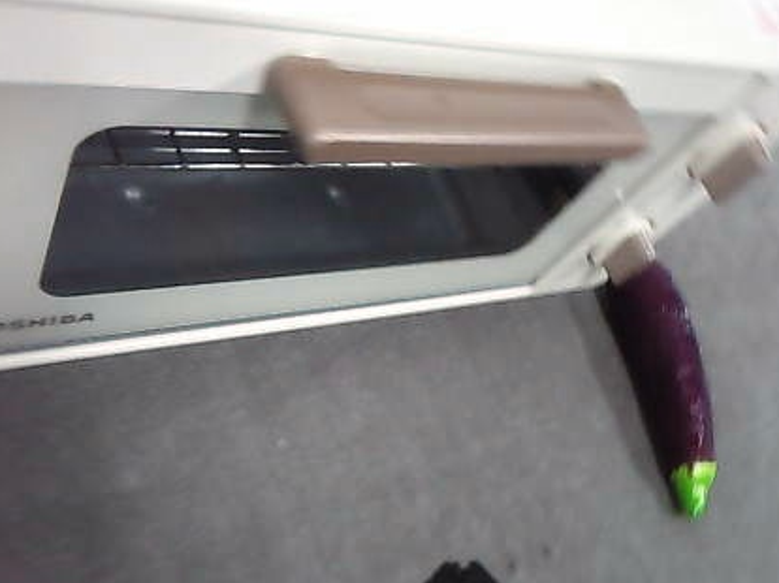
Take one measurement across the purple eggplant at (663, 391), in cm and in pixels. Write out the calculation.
Actual span ≈ 3.8 cm
Edge pixels: (641, 399), (703, 378)
Span in the image = √((703 − 641)² + (399 − 378)²) = 65 px
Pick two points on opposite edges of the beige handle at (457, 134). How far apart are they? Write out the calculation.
Actual span ≈ 2.5 cm
Edge pixels: (457, 165), (458, 80)
Span in the image = √((458 − 457)² + (165 − 80)²) = 85 px
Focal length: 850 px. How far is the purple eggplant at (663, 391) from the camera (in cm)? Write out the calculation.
Distance = focal length × actual span / span in the image = 850 × 3.8 / 65 = 49.7 cm
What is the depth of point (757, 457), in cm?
56.0
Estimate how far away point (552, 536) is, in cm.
44.5
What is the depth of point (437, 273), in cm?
41.5
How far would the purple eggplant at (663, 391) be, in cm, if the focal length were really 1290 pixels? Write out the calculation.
Distance = focal length × actual span / span in the image = 1290 × 3.8 / 65 = 75.4 cm
